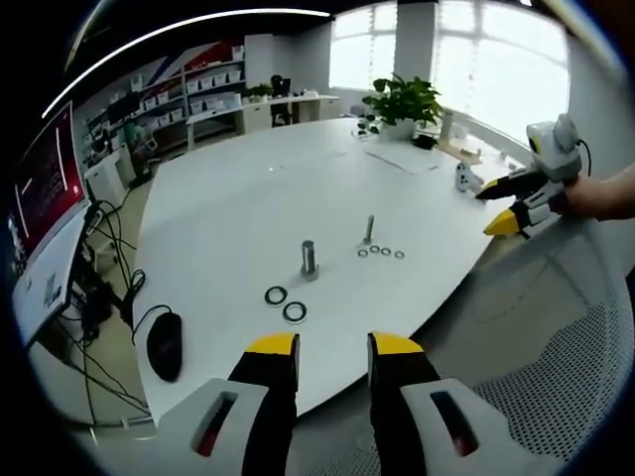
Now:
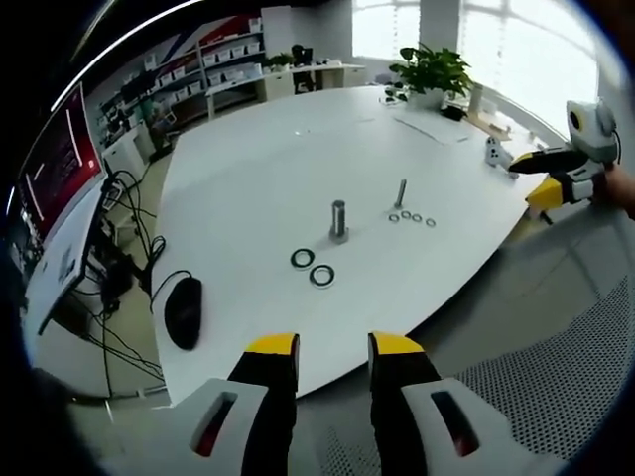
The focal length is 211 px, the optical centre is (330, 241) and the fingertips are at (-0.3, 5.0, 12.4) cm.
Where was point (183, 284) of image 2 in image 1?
[163, 318]
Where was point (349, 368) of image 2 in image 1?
[332, 393]
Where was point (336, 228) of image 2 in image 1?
[307, 267]
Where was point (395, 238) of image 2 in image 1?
[364, 272]
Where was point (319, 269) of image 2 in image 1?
[292, 306]
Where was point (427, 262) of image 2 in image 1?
[396, 293]
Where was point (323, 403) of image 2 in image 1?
[308, 428]
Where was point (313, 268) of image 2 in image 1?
[285, 305]
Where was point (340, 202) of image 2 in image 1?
[309, 242]
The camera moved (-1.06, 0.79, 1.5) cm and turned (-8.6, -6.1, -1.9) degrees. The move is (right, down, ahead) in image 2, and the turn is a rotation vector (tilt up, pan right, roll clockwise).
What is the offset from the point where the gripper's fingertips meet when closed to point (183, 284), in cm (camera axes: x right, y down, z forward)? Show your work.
Match in image 1: (163, 318)
Lens distortion: too large to triangulate
Depth ≈ 25.9 cm
Right of the camera ≈ -22.4 cm
Down from the camera ≈ 6.5 cm
Offset = (right, down, depth) - fingertips = (-22.4, 6.5, 25.9) - (-0.3, 5.0, 12.4) = (-22.1, 1.5, 13.5) cm
Between the fingers? no
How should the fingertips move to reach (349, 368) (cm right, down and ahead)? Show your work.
Match in image 1: (332, 393)
Lens distortion: too large to triangulate
Depth ≈ 21.0 cm
Right of the camera ≈ 2.3 cm
Down from the camera ≈ 14.6 cm
Offset = (right, down, depth) - fingertips = (2.3, 14.6, 21.0) - (-0.3, 5.0, 12.4) = (2.6, 9.6, 8.6) cm
Between the fingers? no
